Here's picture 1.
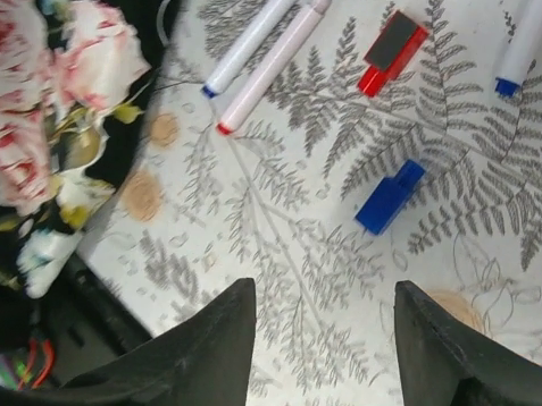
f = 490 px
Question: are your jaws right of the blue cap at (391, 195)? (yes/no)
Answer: No.

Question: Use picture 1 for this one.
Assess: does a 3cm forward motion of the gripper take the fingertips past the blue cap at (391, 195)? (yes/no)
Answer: No.

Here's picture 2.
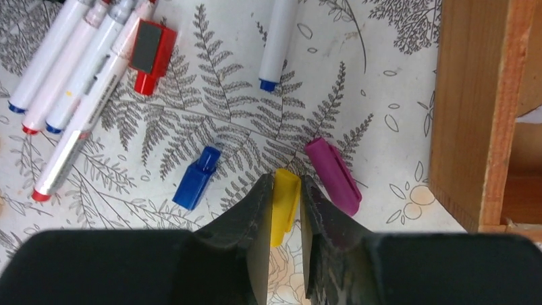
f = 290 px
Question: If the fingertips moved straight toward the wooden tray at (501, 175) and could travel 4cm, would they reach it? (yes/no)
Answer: No.

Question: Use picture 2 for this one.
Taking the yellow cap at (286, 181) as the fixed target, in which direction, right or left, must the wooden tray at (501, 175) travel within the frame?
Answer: Left.

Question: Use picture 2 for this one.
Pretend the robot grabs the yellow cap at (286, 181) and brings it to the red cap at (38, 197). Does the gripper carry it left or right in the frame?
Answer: Left.

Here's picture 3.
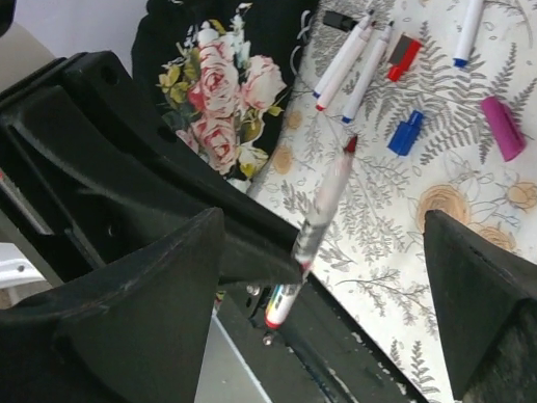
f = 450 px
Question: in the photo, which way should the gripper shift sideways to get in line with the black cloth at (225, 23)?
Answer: Left.

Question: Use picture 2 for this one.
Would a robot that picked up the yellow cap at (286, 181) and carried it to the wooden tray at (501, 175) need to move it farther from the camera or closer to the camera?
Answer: Closer.

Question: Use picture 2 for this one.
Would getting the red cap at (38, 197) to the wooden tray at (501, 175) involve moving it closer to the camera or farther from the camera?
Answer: Closer.

